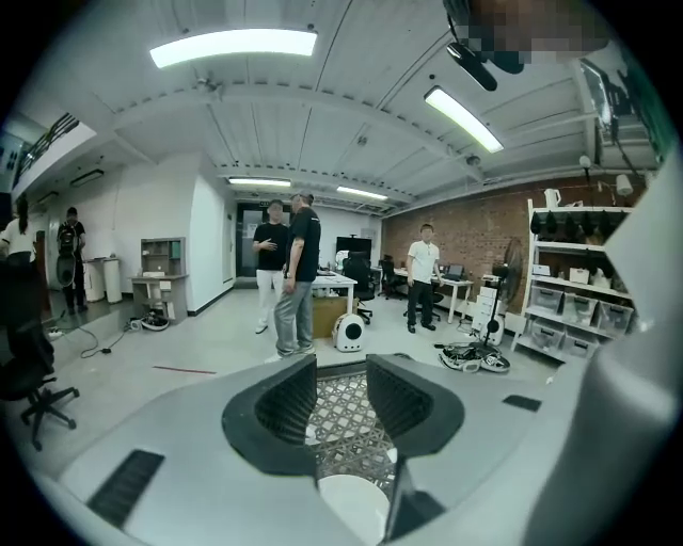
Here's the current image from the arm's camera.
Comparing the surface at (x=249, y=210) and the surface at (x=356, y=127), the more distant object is the surface at (x=249, y=210).
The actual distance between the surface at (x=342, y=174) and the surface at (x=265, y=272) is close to 2.69 m.
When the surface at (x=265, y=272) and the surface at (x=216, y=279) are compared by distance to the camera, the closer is the surface at (x=265, y=272).
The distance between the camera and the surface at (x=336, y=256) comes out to 3.83 m.
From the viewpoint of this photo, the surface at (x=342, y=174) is 3.14 m away.
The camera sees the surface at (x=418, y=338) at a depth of 1.98 m.
